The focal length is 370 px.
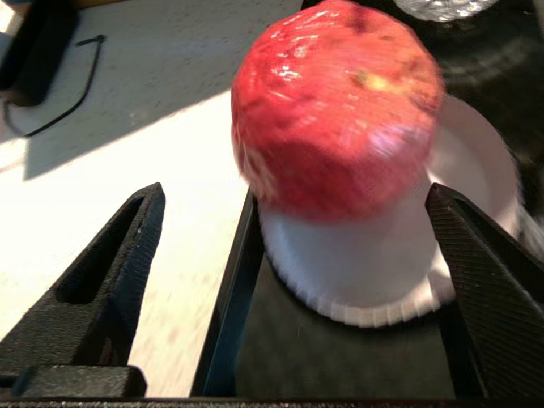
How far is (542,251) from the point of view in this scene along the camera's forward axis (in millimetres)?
140

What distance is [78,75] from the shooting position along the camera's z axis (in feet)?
0.942

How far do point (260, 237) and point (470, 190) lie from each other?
3.82 inches

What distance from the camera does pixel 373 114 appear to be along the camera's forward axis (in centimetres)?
11.1

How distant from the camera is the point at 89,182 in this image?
0.789 ft

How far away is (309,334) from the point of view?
0.520 feet

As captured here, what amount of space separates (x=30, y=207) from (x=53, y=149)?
0.045 metres

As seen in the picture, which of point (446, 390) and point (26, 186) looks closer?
point (446, 390)

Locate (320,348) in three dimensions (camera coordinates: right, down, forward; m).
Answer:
(0.020, 0.061, 0.155)

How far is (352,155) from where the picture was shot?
0.111 m

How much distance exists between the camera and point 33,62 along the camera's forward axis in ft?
0.914

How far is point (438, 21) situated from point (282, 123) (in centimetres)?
13.3

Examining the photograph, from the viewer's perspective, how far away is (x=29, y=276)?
0.745 ft

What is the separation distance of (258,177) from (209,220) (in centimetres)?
7.6

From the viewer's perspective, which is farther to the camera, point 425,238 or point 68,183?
point 68,183

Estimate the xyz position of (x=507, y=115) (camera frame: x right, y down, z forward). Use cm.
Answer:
(10.7, -4.0, 16.7)

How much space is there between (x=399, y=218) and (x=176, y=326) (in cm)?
12.1

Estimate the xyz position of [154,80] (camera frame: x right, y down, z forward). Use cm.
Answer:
(-8.4, -8.7, 25.7)

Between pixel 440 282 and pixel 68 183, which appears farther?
pixel 68 183

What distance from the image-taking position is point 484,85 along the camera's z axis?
0.575 ft

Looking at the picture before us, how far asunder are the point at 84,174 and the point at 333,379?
20.2 centimetres
